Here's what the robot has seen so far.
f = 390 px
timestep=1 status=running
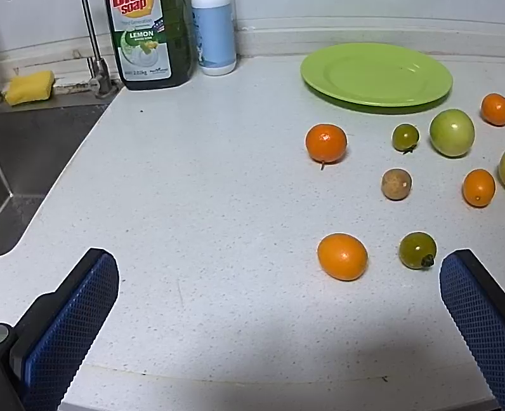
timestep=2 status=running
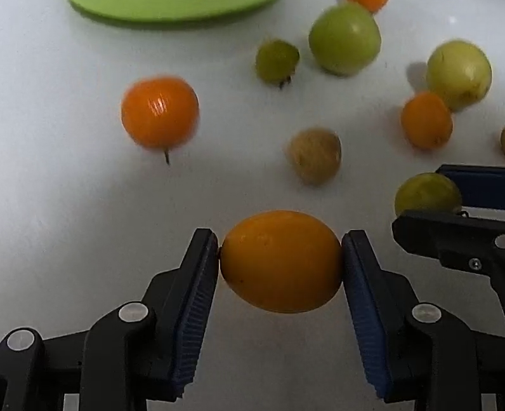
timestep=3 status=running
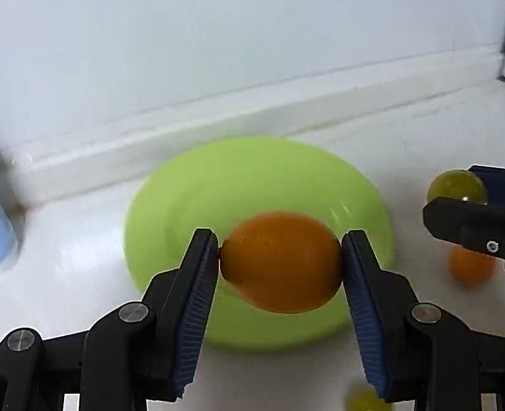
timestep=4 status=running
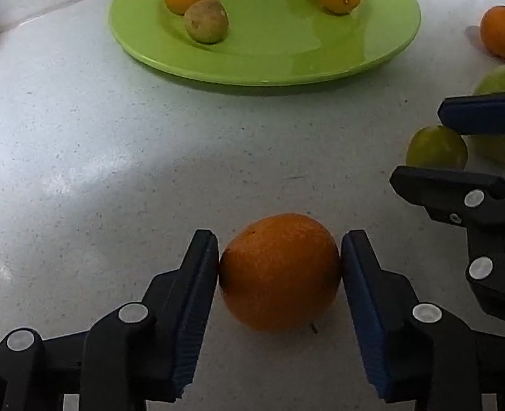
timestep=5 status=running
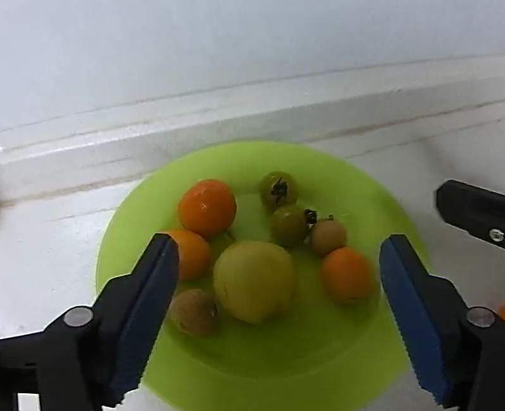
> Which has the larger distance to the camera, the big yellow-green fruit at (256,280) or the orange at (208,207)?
The orange.
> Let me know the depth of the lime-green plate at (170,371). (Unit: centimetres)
Approx. 20.7 centimetres.
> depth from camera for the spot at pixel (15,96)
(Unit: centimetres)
Approx. 24.4 centimetres.
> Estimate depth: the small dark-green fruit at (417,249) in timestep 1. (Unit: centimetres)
Approx. 27.1 centimetres.
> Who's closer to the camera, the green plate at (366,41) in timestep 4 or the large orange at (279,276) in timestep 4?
The large orange.
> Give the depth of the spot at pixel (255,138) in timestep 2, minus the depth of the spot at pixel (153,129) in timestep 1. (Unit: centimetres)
-25.1 centimetres.
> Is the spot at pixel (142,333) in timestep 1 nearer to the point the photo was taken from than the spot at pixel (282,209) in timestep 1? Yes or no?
Yes.
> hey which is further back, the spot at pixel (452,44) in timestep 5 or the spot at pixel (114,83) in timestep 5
The spot at pixel (452,44) in timestep 5.
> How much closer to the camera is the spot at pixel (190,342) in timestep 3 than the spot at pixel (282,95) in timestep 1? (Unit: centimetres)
42.6 centimetres.
